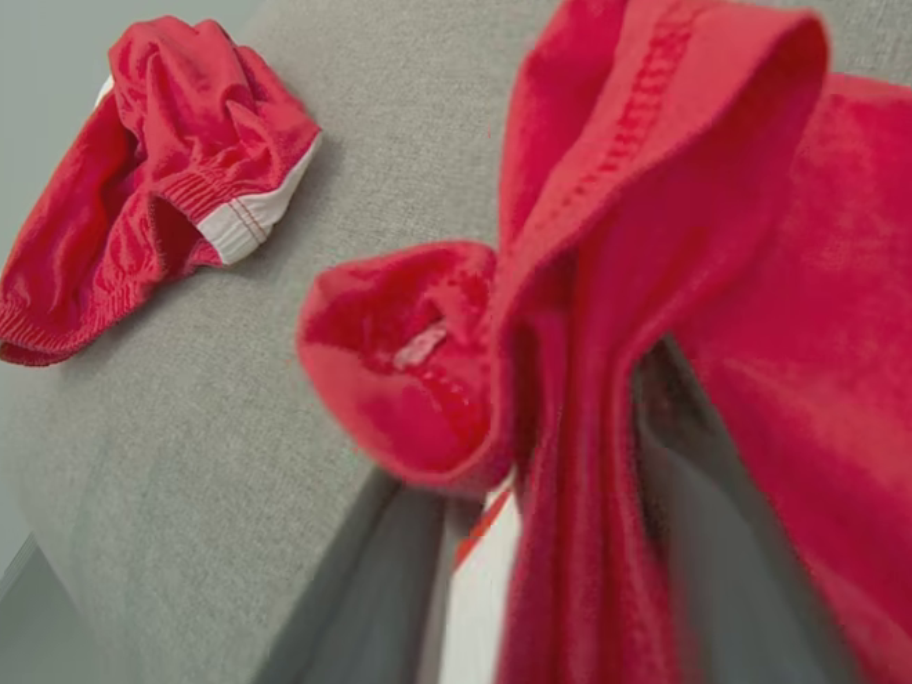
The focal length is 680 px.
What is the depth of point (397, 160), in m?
0.247
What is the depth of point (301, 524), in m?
0.195
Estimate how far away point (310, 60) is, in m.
0.342
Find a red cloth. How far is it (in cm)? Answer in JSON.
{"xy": [163, 201], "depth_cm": 25.8}
